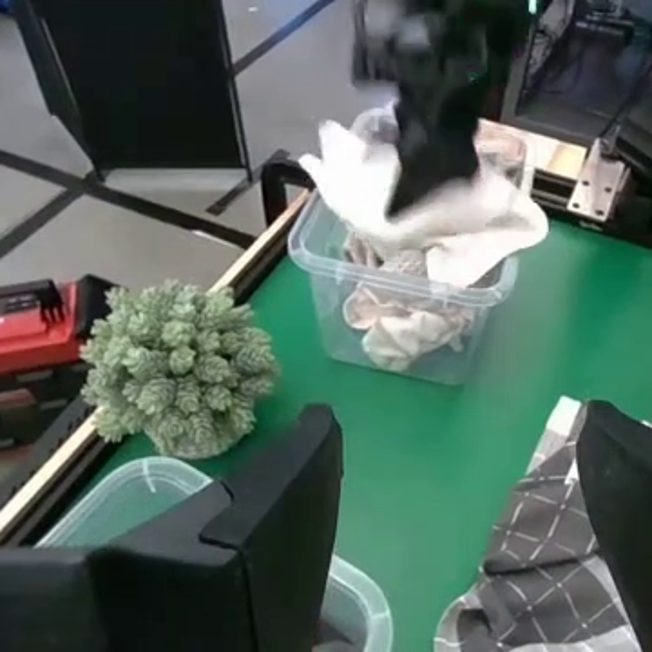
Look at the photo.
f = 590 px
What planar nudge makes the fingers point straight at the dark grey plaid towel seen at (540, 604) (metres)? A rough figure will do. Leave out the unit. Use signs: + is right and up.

[+0.09, -0.28]

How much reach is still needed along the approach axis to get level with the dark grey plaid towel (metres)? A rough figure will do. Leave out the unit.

0.24

